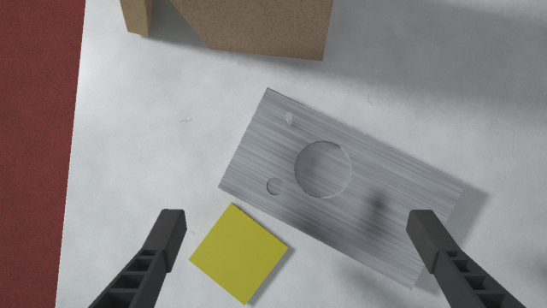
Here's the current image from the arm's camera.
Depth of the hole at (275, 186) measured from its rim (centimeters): 0.6 centimeters
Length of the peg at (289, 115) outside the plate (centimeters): 2.4 centimeters
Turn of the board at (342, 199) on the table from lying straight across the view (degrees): 27°
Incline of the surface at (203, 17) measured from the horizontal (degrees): 90°
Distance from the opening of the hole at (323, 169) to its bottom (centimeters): 0.9 centimeters
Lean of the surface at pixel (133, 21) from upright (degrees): 0°
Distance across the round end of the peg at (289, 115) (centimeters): 0.4 centimeters
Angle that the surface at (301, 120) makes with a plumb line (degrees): 90°
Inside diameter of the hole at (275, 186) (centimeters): 1.1 centimeters
